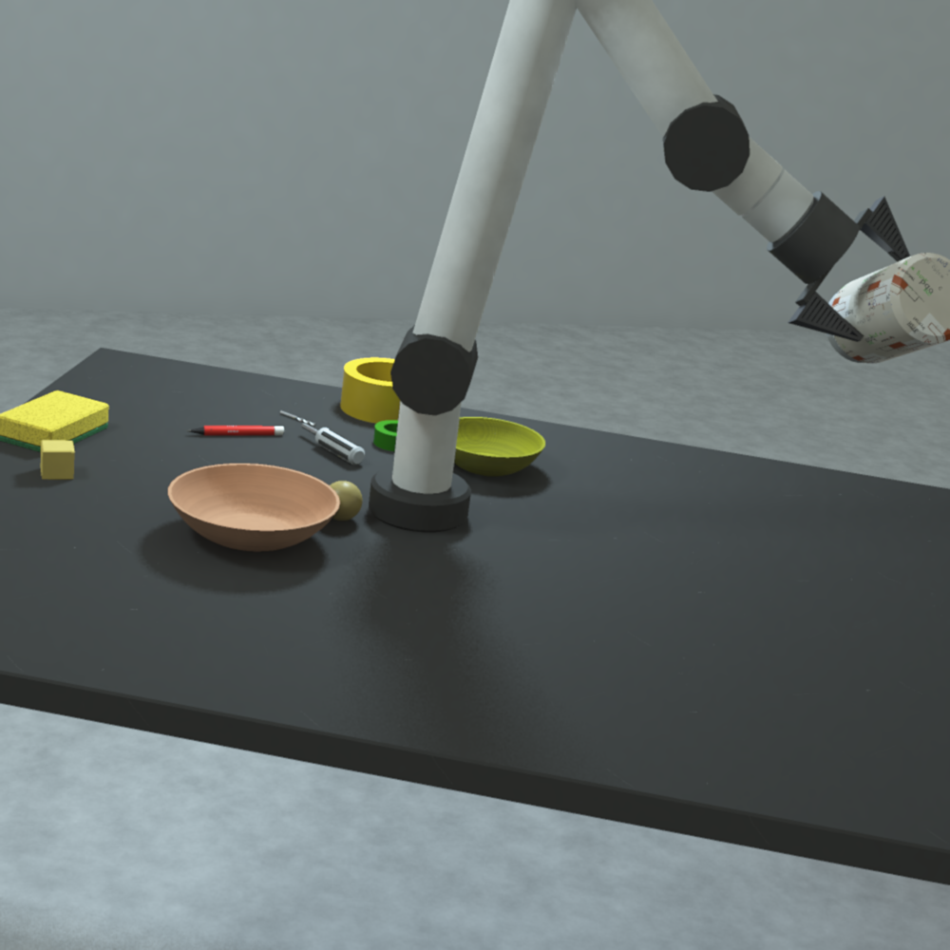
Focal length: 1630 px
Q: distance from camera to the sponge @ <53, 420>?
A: 6 ft
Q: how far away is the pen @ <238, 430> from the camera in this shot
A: 6 ft
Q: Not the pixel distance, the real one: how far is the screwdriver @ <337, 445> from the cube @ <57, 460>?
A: 1 ft
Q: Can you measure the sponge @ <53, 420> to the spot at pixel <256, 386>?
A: 1 ft
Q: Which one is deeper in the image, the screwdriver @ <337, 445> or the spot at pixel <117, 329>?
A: the spot at pixel <117, 329>
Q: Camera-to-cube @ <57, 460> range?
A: 5 ft
